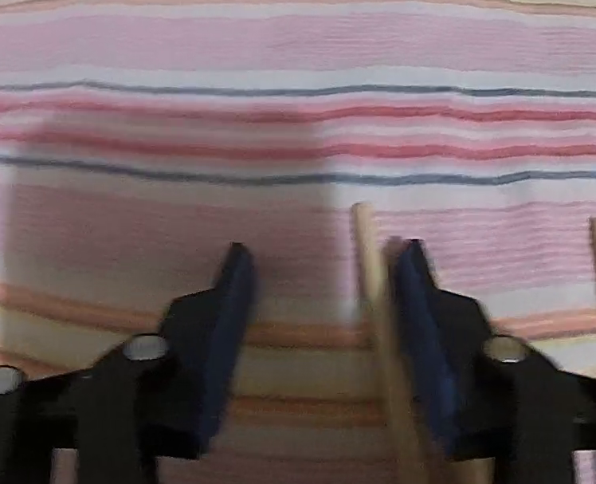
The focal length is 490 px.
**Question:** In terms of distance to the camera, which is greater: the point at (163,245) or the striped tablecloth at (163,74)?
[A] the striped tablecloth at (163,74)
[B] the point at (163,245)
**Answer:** A

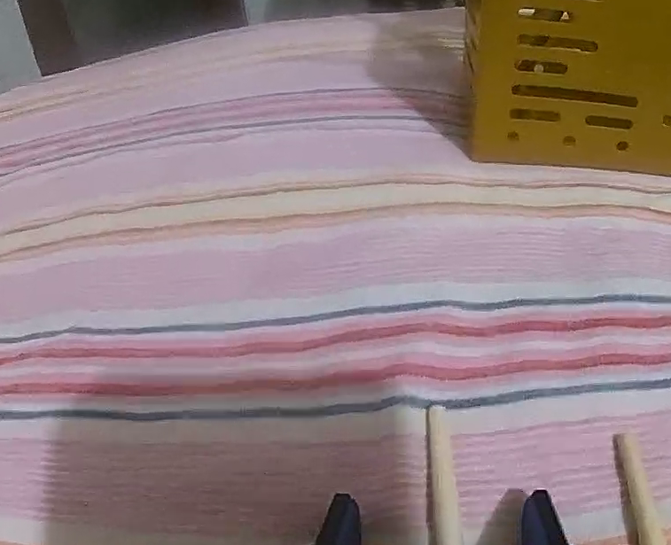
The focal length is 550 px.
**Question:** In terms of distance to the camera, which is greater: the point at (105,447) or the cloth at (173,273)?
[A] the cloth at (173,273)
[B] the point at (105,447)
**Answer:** A

